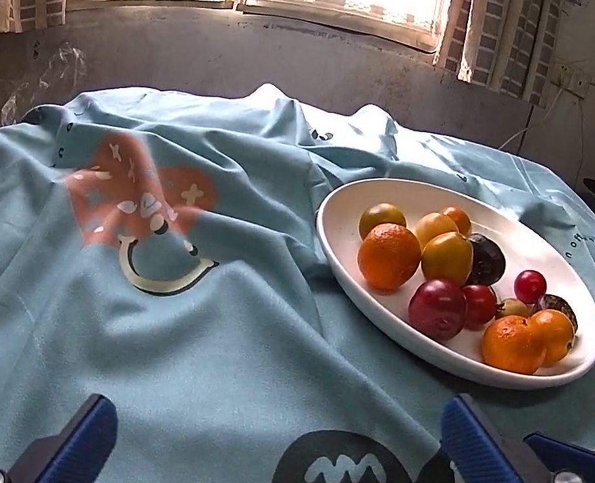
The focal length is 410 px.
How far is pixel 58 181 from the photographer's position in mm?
266

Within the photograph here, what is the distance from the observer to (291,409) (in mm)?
191

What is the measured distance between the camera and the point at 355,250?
1.045ft

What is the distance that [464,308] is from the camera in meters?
0.236

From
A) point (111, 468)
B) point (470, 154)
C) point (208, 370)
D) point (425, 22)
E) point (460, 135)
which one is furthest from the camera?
point (460, 135)

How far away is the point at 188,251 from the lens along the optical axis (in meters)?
0.281

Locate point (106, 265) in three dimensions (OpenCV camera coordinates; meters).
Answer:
(-0.121, 0.013, 0.236)

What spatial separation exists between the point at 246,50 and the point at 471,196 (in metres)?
0.786

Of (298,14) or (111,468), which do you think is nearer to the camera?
(111,468)

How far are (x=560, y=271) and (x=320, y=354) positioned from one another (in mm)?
278

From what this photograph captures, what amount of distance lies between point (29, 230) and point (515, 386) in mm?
327

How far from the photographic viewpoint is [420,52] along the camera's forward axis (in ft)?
3.282

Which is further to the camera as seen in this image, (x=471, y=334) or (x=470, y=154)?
(x=470, y=154)

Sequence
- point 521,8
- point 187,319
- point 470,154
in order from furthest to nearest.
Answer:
point 521,8 > point 470,154 > point 187,319

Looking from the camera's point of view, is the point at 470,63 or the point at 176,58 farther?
the point at 176,58

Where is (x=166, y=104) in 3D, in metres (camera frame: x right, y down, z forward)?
(-0.192, -0.209, 0.558)

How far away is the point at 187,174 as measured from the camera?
1.070 ft

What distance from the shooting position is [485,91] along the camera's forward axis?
105.1cm

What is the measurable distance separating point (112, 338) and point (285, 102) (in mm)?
436

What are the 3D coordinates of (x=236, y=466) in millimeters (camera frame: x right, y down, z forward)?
(-27, 102, 162)

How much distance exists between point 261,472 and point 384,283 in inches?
6.02

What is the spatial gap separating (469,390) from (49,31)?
1.249 metres

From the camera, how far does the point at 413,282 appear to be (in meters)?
0.296
